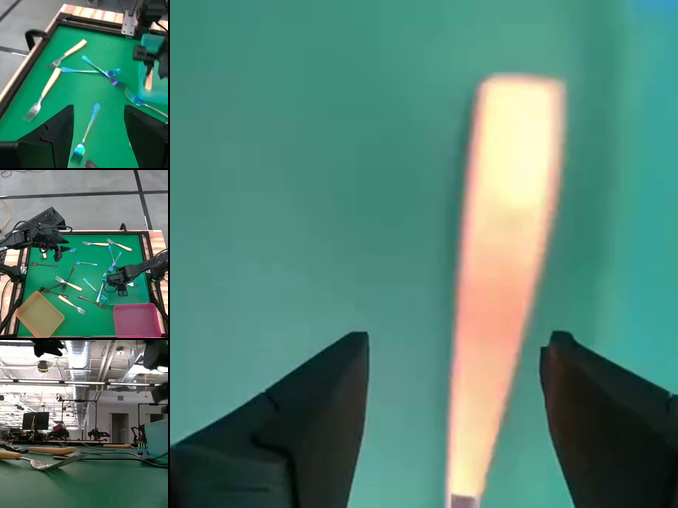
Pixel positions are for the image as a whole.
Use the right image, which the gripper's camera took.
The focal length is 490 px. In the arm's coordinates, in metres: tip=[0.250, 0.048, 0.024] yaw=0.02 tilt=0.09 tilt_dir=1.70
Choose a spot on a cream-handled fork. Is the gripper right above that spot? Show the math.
Cream-handled fork: at (501, 256)
Spot straight below the gripper: (447, 320)
Offset right in the picture ≈ 0.012 m
Offset up in the picture ≈ 0.018 m
Picture right, in the arm's axes = (cos(yaw), sin(yaw)) = (cos(0.02), sin(0.02)) = (1.000, 0.020)
Picture up, in the arm's axes = (-sin(yaw), cos(yaw)) = (-0.020, 1.000)
Move = offset right · picture right + offset up · picture up = 0.012 · (1.000, 0.020) + 0.018 · (-0.020, 1.000) = (0.012, 0.018) m
New position = tip + move = (0.250, 0.048) + (0.012, 0.018) = (0.262, 0.066) m
Length of the move = √(0.012² + 0.018²) = 0.022 m
Lined up (within 0.02 m)? 0.022 ≥ 0.02, so no
